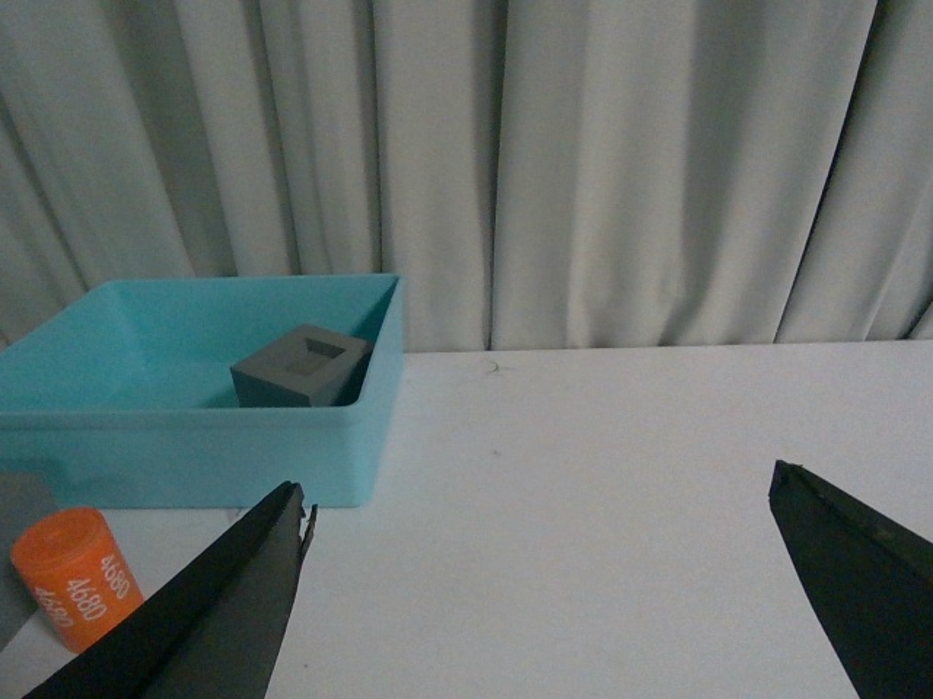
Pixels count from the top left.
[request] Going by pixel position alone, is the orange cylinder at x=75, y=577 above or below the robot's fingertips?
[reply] Below.
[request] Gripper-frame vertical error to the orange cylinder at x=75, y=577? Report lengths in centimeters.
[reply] Down 19.7 cm.
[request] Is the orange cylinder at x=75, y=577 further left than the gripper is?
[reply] Yes.
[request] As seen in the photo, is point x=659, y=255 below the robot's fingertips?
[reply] No.
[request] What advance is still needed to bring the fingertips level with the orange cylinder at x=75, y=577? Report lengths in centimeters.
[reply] 13.9 cm.
